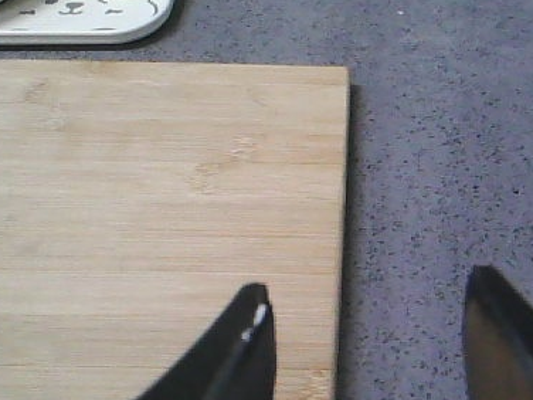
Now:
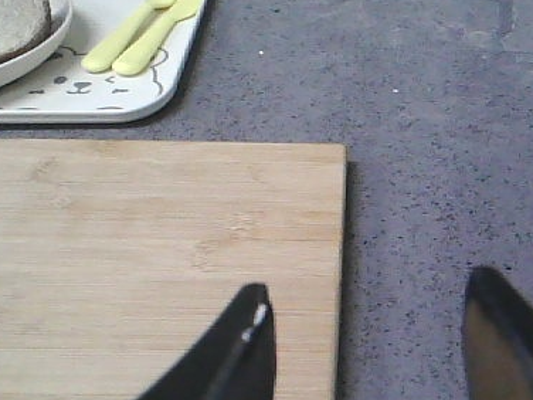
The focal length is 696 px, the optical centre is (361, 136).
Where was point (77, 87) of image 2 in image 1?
[69, 7]
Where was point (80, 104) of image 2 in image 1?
[72, 25]
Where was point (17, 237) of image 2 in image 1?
[11, 159]
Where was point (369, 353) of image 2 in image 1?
[373, 276]
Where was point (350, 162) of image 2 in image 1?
[354, 85]
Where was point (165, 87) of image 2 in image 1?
[160, 7]
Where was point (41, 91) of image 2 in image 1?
[32, 12]
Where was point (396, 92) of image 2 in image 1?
[401, 14]
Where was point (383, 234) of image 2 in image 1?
[387, 158]
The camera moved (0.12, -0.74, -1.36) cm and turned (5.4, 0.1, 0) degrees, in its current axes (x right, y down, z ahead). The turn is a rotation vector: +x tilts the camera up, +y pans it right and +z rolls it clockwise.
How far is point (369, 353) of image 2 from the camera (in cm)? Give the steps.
In image 1: (373, 276)
Lens distortion: small
Corrected for the turn = (373, 276) rotated by (-5.4, -0.1, 0) degrees = (372, 346)
Shift in y = 346 - 353 = -7 px, too small to triangulate
Depth by eye: about 32.2 cm
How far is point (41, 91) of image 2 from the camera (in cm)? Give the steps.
In image 1: (32, 12)
Lens distortion: small
Corrected for the turn = (32, 12) rotated by (-5.4, -0.1, 0) degrees = (35, 79)
Shift in y = 79 - 91 = -12 px
Pixels from centre = 79 - 136 = -57 px
Depth = (focal length * move down - pixels from centre * move ahead) / shift = (696 * (-0.74) - (-57) * (-1.36)) / (-12) = (-515.04 - 77.52) / (-12) = -592.56 / (-12) = 49.4 cm
